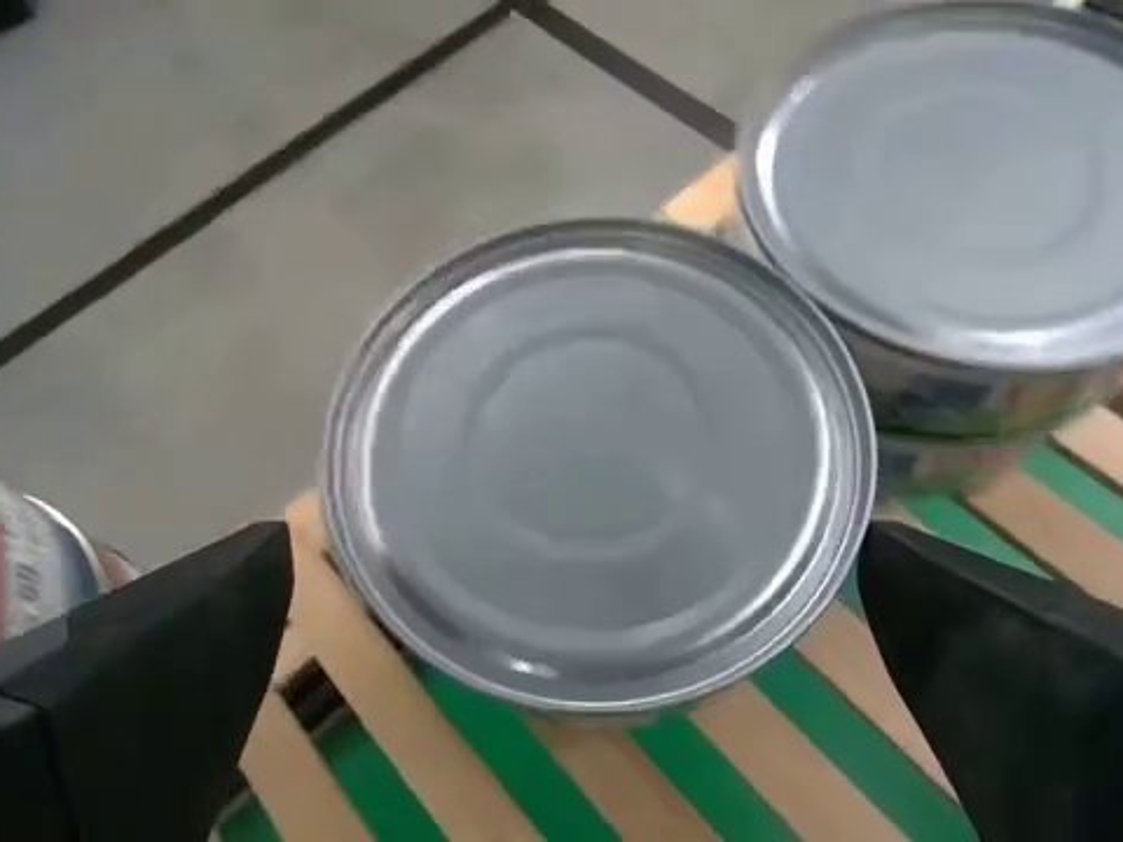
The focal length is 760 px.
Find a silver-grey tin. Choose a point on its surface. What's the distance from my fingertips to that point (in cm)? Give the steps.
Where the fingertips would meet: at (586, 560), depth ~ 11.0 cm
Silver-grey tin: at (600, 443), depth ~ 12.0 cm
Forward = object depth - fingertip depth = 12.0 - 11.0 = 1.0 cm
Right of the fingertips ~ 0.3 cm
Down from the fingertips ~ -1.7 cm
Distance = sqrt(forward**2 + right**2 + down**2) = sqrt(1.0**2 + 0.3**2 + (-1.7)**2) = 2.0 cm
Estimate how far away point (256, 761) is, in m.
0.168
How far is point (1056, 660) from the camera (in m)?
0.072
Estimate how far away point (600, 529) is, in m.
0.114
